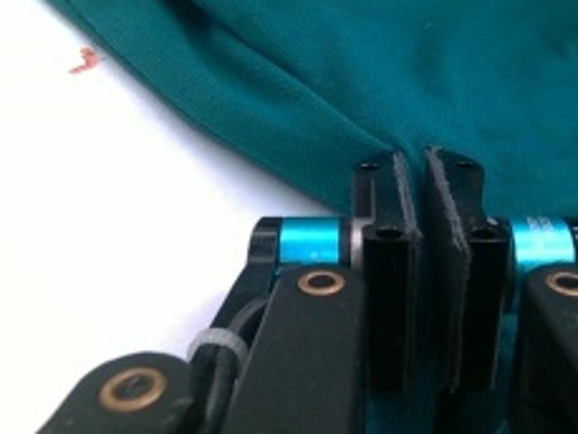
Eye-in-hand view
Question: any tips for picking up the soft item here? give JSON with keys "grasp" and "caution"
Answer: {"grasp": "pinch a fold or edge between the jaws and lift slowly", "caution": "it's limp and will drape, so don't yank it or let it snag on the gripper"}

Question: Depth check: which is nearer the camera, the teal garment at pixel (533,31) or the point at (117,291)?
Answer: the point at (117,291)

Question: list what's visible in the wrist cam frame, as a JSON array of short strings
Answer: ["fabric", "white surface", "small reddish mark on the surface", "gripper with two jaws", "cable on the gripper"]

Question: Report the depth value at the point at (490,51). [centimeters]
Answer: about 14.1 cm

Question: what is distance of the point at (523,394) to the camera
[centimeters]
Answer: about 7.3 cm

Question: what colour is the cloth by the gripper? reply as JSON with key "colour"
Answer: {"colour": "teal"}

